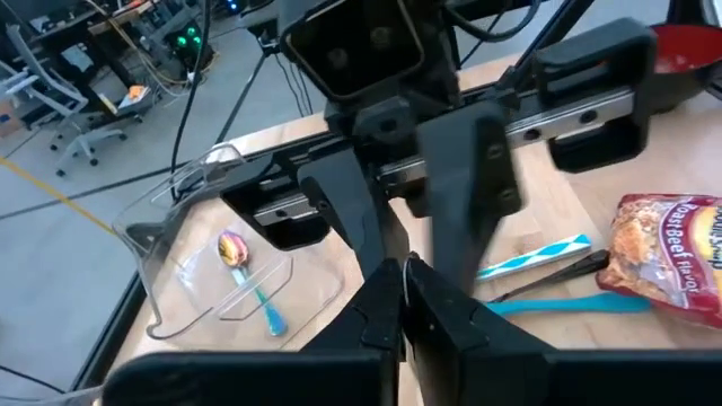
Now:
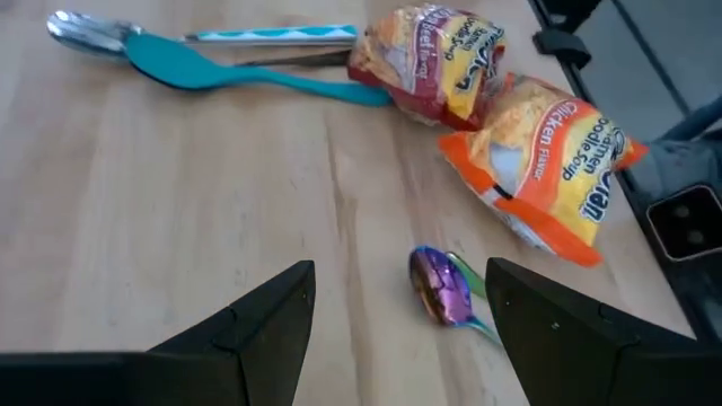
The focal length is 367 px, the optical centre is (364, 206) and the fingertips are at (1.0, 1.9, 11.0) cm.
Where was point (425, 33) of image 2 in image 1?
[674, 241]
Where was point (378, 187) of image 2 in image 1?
out of view
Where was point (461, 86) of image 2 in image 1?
out of view
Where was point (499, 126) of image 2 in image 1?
out of view
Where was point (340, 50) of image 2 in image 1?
[578, 260]
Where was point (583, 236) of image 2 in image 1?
out of view
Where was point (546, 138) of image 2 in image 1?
out of view
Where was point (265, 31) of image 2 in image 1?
[509, 262]
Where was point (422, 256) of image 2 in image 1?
out of view
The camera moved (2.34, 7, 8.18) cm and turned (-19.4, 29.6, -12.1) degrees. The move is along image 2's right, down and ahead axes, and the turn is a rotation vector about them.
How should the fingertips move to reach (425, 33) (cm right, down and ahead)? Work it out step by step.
In image 1: (674, 241)
Lens distortion: small
Without the rotation = (674, 241) rotated by (19.4, -29.6, 12.1) degrees = (434, 153)
Shift in y = 153 − 33 = 120 px
Pixels from centre = 153 − 206 = -53 px
Depth = (focal length × move down − pixels from centre × move ahead) / shift = (367 × 7 − (-53) × 8.18) / 120 = (2569 − (-433.54)) / 120 = 3002.54 / 120 = 25.0 cm
Right of the camera = (x − centre x) × depth / focal length = (425 − 364) × 25.0 / 367 = 4.2 cm
Down from the camera = (y − centre y) × depth / focal length = (33 − 206) × 25.0 / 367 = -11.8 cm
Offset = (right, down, depth) − fingertips = (4.2, -11.8, 25.0) − (1.0, 1.9, 11.0) = (3.2, -13.7, 14.0) cm
Between the fingers? no
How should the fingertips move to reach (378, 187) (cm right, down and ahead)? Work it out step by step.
In image 1: out of view, so can't triangulate
Depth by eye ≈ 23.9 cm
Right of the camera = (x − centre x) × depth / focal length = (378 − 364) × 23.9 / 367 = 0.9 cm
Down from the camera = (y − centre y) × depth / focal length = (187 − 206) × 23.9 / 367 = -1.2 cm
Offset = (right, down, depth) − fingertips = (0.9, -1.2, 23.9) − (1.0, 1.9, 11.0) = (-0.1, -3.1, 12.9) cm
Between the fingers? no
